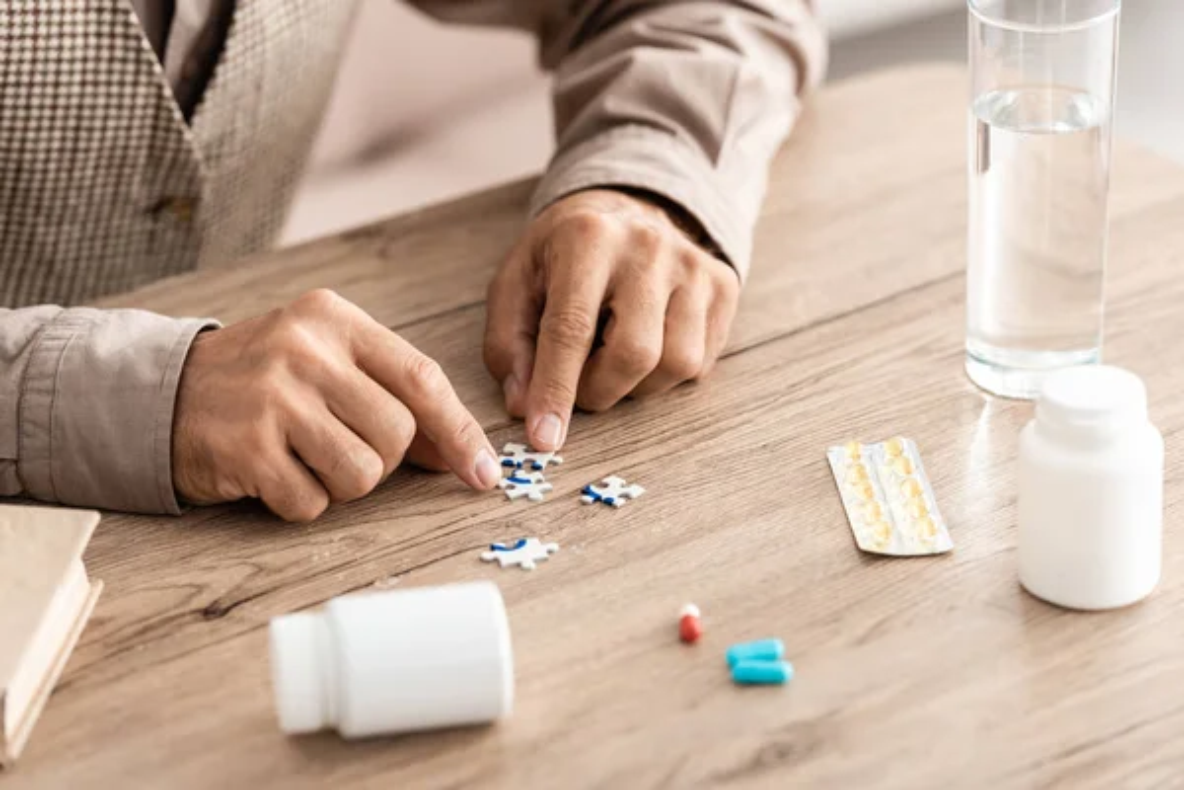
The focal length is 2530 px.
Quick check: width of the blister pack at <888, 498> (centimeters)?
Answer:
It's about 3.3 centimeters across.
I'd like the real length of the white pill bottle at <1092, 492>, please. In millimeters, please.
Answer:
Approximately 81 millimeters.
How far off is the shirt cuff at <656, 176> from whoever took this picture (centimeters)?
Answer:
Estimated at 109.1 centimeters.
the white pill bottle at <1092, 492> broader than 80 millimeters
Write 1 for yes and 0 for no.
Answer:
0
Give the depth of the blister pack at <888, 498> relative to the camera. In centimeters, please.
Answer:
It's roughly 93.6 centimeters from the lens.
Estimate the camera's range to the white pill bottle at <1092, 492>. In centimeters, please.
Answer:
84.6 centimeters.
